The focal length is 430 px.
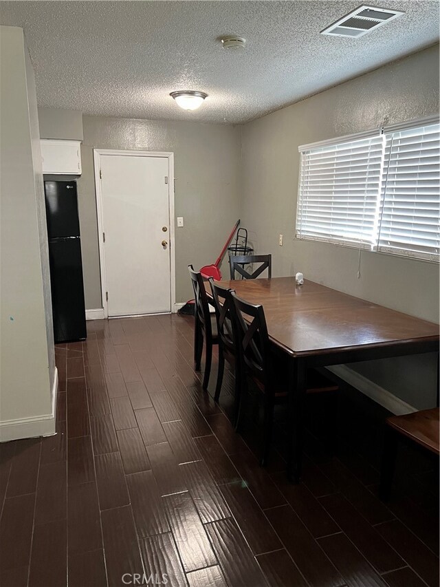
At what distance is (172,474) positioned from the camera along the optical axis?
2.32m

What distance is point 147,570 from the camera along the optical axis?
1723 mm

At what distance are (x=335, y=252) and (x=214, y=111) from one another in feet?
6.87

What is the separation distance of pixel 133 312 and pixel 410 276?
140 inches

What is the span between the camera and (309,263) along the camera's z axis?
13.2 feet

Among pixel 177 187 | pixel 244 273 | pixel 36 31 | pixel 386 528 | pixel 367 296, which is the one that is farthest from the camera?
pixel 177 187

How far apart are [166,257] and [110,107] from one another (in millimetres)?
1868

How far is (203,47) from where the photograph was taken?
2568mm

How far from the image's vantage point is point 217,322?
2.93 meters

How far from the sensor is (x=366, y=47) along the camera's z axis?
101 inches

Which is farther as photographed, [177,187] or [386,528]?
[177,187]

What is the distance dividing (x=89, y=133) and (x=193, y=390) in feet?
10.7

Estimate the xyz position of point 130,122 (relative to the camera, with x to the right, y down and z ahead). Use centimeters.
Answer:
(-104, -200, 500)

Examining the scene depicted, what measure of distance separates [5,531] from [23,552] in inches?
7.0

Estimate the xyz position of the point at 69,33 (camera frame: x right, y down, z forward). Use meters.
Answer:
(-0.84, -1.45, 2.37)

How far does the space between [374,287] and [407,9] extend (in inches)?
68.1

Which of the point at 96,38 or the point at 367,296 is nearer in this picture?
the point at 96,38

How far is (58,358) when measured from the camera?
4.02m

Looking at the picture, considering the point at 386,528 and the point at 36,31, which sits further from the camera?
the point at 36,31

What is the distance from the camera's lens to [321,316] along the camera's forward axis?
9.00 feet

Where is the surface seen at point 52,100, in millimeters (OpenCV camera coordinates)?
(-1578, -1822, 4016)

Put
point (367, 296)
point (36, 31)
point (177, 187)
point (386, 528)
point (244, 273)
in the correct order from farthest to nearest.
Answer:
point (177, 187) → point (244, 273) → point (367, 296) → point (36, 31) → point (386, 528)

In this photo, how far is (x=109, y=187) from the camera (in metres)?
5.04
